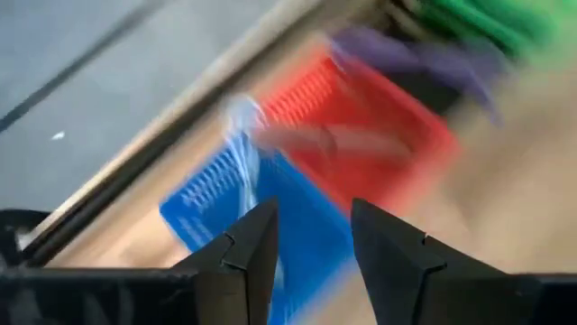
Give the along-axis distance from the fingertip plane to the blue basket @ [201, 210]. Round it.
15 cm.
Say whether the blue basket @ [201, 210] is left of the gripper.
Yes.
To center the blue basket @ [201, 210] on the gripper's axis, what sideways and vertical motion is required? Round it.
Left 10 cm, down 8 cm.
